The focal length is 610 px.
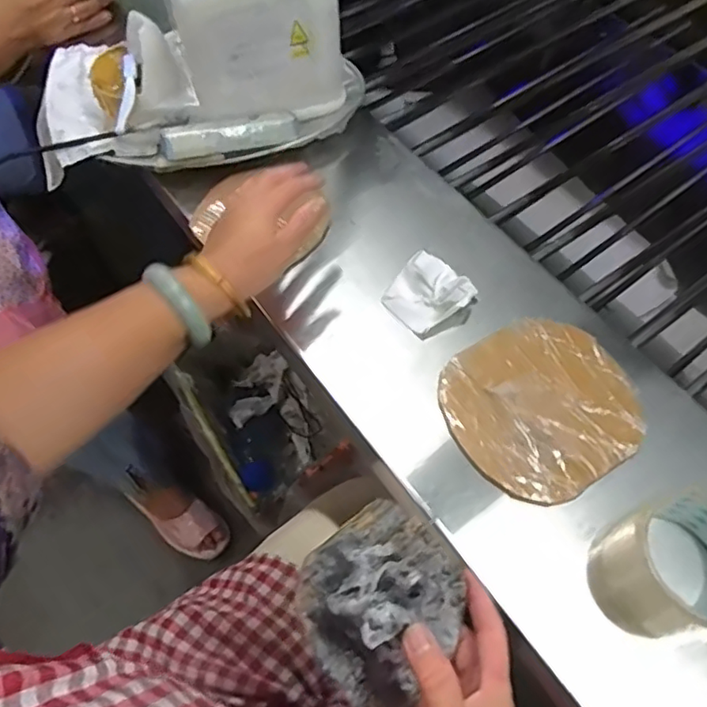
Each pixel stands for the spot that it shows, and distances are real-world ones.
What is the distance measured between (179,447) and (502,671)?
90.6 centimetres

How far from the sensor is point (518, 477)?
46.8 cm

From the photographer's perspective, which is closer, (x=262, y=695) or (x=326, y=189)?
(x=262, y=695)

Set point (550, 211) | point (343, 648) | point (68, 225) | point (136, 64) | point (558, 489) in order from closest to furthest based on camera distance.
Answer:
point (343, 648) < point (558, 489) < point (136, 64) < point (550, 211) < point (68, 225)

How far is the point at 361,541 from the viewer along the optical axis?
39.5cm

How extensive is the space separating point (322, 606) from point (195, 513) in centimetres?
86.6

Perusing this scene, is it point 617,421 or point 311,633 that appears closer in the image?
point 311,633

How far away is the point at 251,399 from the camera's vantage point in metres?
0.967

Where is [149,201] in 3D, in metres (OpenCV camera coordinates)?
(-0.438, -0.326, 1.296)

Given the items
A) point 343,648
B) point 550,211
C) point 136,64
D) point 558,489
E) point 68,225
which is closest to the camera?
point 343,648

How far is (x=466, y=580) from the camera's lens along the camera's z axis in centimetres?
40.6

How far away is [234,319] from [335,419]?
21.7cm

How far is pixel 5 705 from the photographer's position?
0.233 metres

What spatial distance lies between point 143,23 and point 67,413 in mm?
405

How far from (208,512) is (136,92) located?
819 millimetres

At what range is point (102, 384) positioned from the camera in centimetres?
42.4

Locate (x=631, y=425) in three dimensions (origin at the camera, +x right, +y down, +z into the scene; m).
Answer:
(0.224, 0.057, 0.490)

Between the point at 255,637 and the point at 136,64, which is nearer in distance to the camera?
the point at 255,637

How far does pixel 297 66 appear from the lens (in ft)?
2.010

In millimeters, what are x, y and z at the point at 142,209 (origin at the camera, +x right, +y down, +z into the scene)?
(-454, -311, 1303)

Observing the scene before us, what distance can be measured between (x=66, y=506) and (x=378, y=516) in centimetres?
98.0

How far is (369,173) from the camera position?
66.7cm

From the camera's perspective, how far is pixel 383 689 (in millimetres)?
373
